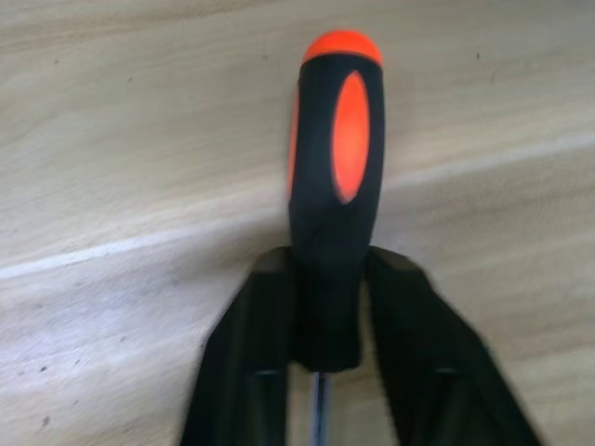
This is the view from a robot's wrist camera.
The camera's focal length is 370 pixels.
Relative to the camera, point (168, 224) sits at a depth of 10.4 cm.
Point (562, 242) appears at a camera distance of 10.6 cm.
Point (302, 319) and point (322, 17) are 9.0 cm apart.
Seen from the camera, of point (302, 319) and point (322, 17) the further one is point (322, 17).
Point (515, 326) has a depth from the camera of 10.1 cm.
